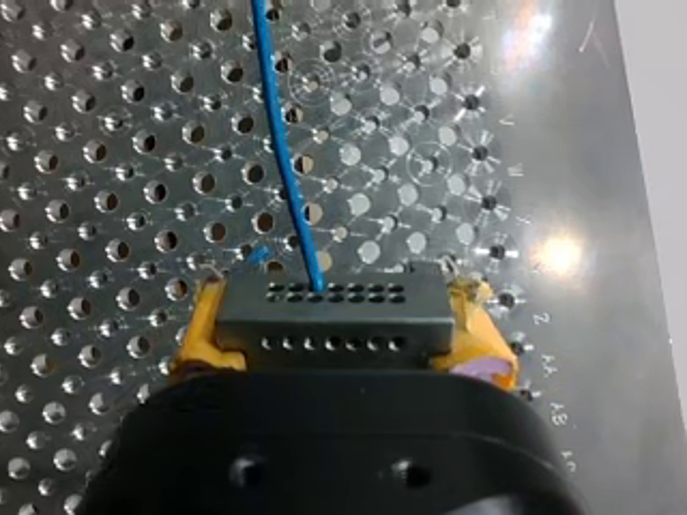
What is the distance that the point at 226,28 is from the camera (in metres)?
0.271

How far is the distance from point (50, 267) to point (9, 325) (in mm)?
31

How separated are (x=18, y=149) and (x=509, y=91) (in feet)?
0.675

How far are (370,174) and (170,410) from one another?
19.7 centimetres

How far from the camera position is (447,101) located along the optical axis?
0.269 m

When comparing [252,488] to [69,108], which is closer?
[252,488]

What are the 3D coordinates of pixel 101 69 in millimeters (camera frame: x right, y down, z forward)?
(-100, -78, 271)

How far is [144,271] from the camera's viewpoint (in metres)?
0.274

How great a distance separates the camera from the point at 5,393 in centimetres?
27.6

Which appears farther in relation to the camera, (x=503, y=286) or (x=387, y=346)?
(x=503, y=286)

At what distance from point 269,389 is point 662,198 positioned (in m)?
0.246

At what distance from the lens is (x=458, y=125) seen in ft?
0.884

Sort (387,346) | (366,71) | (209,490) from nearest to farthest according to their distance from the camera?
(209,490), (387,346), (366,71)

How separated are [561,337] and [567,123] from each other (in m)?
0.090

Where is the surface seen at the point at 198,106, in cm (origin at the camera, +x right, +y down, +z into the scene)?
(-6.0, -6.3, 26.9)

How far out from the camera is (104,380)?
275 mm

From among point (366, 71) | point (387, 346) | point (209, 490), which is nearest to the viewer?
point (209, 490)

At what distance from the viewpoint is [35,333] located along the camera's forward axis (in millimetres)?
274

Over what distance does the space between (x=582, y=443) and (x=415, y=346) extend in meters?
0.192

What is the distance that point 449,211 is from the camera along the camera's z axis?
0.892 feet

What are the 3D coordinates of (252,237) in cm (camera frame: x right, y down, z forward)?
(-3.8, -0.9, 27.2)

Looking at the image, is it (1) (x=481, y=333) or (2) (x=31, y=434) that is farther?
(2) (x=31, y=434)

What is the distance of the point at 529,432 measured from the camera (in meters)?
0.083
